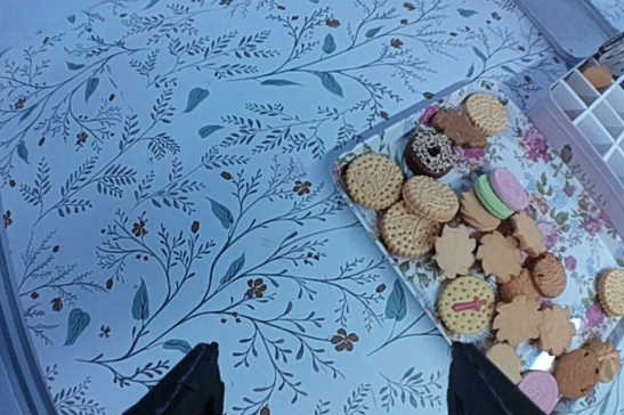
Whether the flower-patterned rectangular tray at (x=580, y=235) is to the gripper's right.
Yep.

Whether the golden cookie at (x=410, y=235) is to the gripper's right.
Yep.

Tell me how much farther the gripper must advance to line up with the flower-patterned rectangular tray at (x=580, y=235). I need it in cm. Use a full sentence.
Ignoring sideways offset, the flower-patterned rectangular tray at (x=580, y=235) is ahead of the fingertips along the approach axis by 20.5 cm.

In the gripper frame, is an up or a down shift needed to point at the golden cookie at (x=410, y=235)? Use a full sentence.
To aim directly at the golden cookie at (x=410, y=235), the end effector must shift, in its own frame, down.

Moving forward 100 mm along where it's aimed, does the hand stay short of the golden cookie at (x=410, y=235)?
Yep.

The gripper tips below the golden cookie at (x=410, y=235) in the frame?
Yep.

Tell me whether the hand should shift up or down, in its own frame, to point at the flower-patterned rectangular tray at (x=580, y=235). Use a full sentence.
In the tool frame, the vertical direction toward the flower-patterned rectangular tray at (x=580, y=235) is down.

